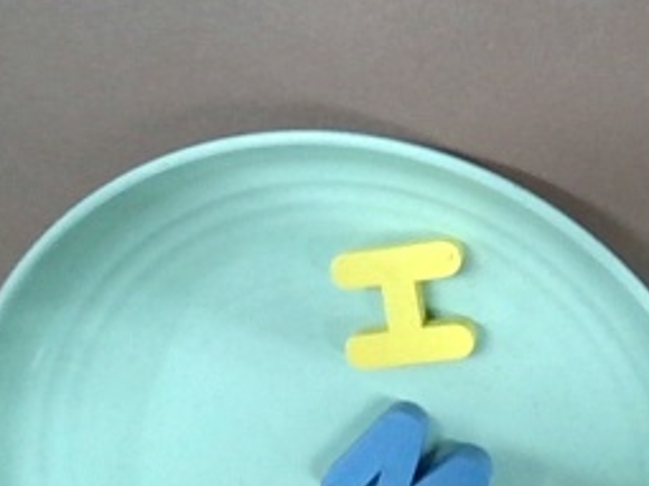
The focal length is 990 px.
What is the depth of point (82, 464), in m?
0.270
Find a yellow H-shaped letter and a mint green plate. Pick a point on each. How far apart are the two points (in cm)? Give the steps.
Yellow H-shaped letter: at (408, 337), depth ≈ 24.4 cm
Mint green plate: at (161, 385), depth ≈ 26.5 cm
Difference in the image plane ≈ 6.8 cm
Depth difference = 26.5 - 24.4 = 2.1 cm
Distance = √(difference in the image plane² + depth difference²) = √(6.8² + 2.1²) = 7.1 cm
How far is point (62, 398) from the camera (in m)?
0.264
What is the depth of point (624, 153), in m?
0.235
